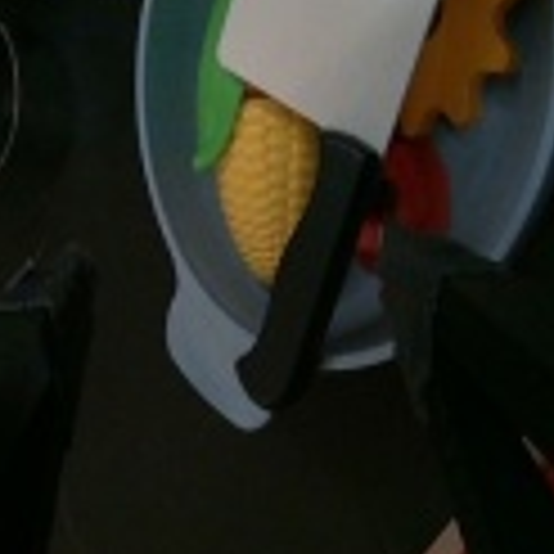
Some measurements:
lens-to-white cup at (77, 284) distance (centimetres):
not found
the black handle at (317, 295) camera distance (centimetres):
17.0
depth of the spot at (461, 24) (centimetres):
18.8
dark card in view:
no
